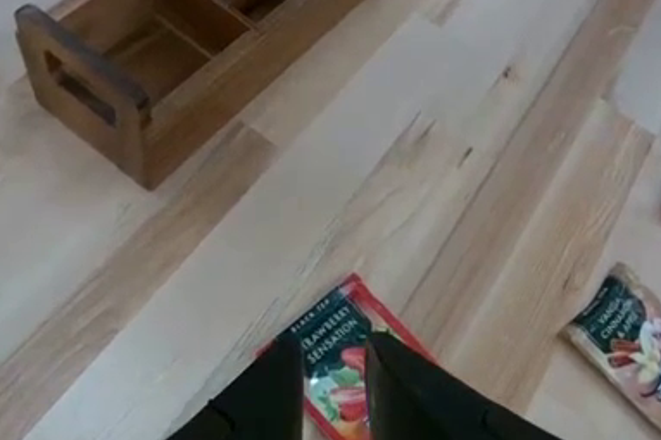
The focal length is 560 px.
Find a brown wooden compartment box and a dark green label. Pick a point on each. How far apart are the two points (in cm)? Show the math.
Brown wooden compartment box: at (151, 61), depth ≈ 30.1 cm
Dark green label: at (611, 320), depth ≈ 29.4 cm
Offset in the image plane ≈ 28.2 cm
Depth offset = 30.1 − 29.4 = 0.7 cm
Straight-line distance = √(offset in the image plane² + depth offset²) = √(28.2² + 0.7²) = 28.2 cm
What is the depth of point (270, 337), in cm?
26.1
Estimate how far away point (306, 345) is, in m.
0.259
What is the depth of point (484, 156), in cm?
32.7
